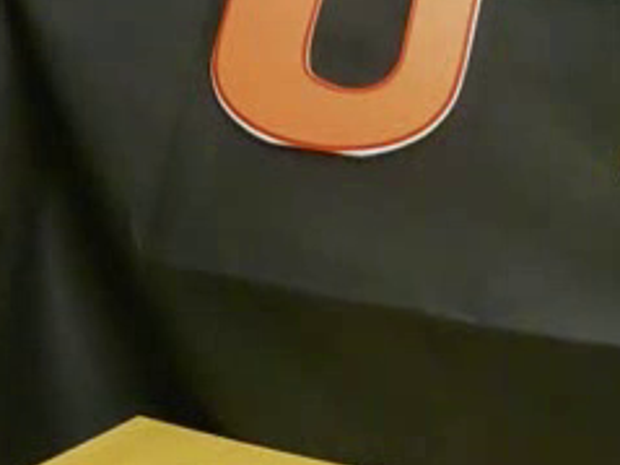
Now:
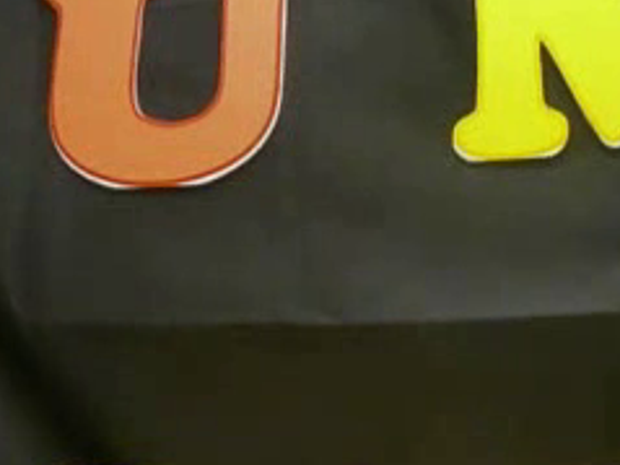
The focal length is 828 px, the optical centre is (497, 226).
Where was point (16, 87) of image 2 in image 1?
[182, 18]
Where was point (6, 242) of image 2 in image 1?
[140, 178]
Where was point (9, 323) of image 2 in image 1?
[123, 259]
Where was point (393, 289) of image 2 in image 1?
[533, 299]
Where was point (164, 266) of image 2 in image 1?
[305, 233]
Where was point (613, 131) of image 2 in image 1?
out of view
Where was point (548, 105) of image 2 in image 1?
out of view
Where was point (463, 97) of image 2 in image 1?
out of view
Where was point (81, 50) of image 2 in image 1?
out of view
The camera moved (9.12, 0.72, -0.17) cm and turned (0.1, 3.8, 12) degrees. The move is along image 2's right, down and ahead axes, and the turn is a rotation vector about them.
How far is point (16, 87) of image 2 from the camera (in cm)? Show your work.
Same point in image 1: (182, 18)
Lens distortion: too large to triangulate
Depth by eye ≈ 72.5 cm
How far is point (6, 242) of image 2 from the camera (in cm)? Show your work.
Same point in image 1: (140, 178)
Lens distortion: too large to triangulate
Depth by eye ≈ 70.7 cm
